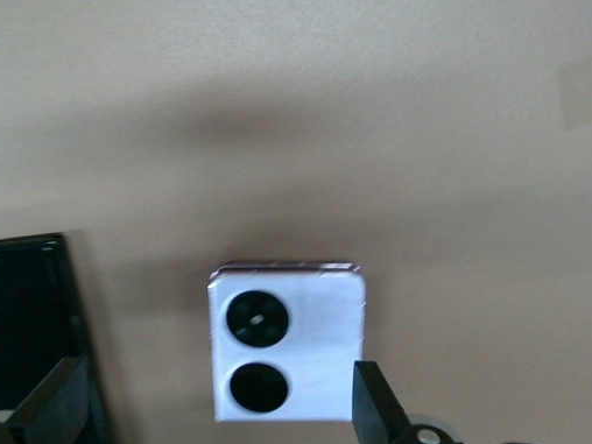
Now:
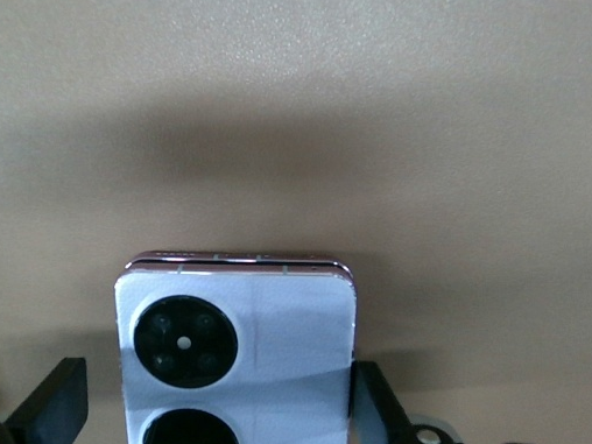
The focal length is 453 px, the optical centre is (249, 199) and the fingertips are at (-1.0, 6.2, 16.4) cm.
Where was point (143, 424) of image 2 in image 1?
[229, 372]
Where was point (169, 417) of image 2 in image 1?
[245, 367]
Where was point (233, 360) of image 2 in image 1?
[286, 329]
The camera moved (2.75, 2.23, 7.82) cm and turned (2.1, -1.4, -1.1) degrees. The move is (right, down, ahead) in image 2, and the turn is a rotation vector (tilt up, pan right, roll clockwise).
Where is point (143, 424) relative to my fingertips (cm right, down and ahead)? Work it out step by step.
Same point in image 1: (229, 372)
Lens distortion: small
Without the rotation = (229, 372) rotated by (-2.1, 1.4, 1.1) degrees = (236, 391)
Disparity in x = 236 - 143 = 93 px
Pixels from centre = 236 - 249 = -13 px
Depth = (focal length * move right - pixels from centre * move ahead) / disparity = (453 * 2.75 - (-13) * 7.82) / 93 = (1245.75 - (-101.66)) / 93 = 1347.41 / 93 = 14.5 cm
Right of the camera = (x - centre x) * depth / focal length = (143 - 249) * 14.5 / 453 = -3.4 cm
Down from the camera = (y - centre y) * depth / focal length = (424 - 199) * 14.5 / 453 = 7.2 cm
From the fingertips = (right, down, depth) - fingertips = (-3.4, 7.2, 14.5) - (-1.0, 6.2, 16.4) = (-2.4, 1.0, -1.9) cm
Between the fingers? maybe
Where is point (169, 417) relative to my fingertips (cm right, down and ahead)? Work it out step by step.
Same point in image 1: (245, 367)
Lens distortion: small
Without the rotation = (245, 367) rotated by (-2.1, 1.4, 1.1) degrees = (253, 386)
Disparity in x = 253 - 169 = 84 px
Pixels from centre = 253 - 249 = 4 px
Depth = (focal length * move right - pixels from centre * move ahead) / disparity = (453 * 2.75 - 4 * 7.82) / 84 = (1245.75 - 31.28) / 84 = 1214.47 / 84 = 14.5 cm
Right of the camera = (x - centre x) * depth / focal length = (169 - 249) * 14.5 / 453 = -2.6 cm
Down from the camera = (y - centre y) * depth / focal length = (417 - 199) * 14.5 / 453 = 7.0 cm
From the fingertips = (right, down, depth) - fingertips = (-2.6, 7.0, 14.5) - (-1.0, 6.2, 16.4) = (-1.6, 0.8, -1.9) cm
Between the fingers? yes
